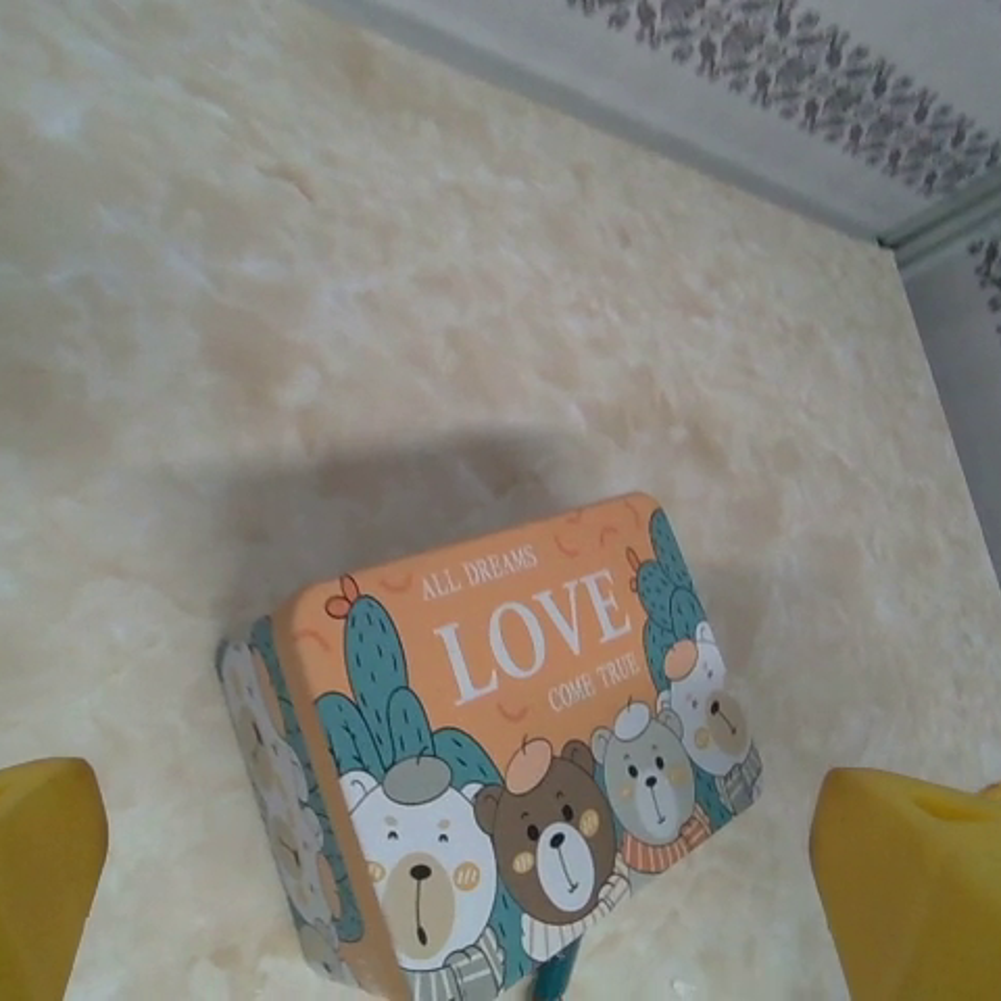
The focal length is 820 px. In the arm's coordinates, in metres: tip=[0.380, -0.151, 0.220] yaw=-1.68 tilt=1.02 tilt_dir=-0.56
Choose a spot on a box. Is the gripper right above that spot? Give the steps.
Box: at (507, 710)
Where the gripper would land: (69, 843)
Error right in the image: about 0.109 m
Error up in the image: about 0.041 m
Image right, in the arm's axes = (cos(yaw), sin(yaw)) = (cos(-1.68), sin(-1.68)) = (-0.109, -0.994)
Image up, in the arm's axes = (-sin(yaw), cos(yaw)) = (0.994, -0.109)
Move = error right * image right + error up * image up = 0.109 * (-0.109, -0.994) + 0.041 * (0.994, -0.109) = (0.029, -0.113) m
Target = tip + move = (0.380, -0.151) + (0.029, -0.113) = (0.409, -0.264) m
Distance to move = sqrt(0.029^2 + (-0.113)^2) = 0.117 m
Lined up (within 0.02 m)? 0.117 >= 0.02, so no
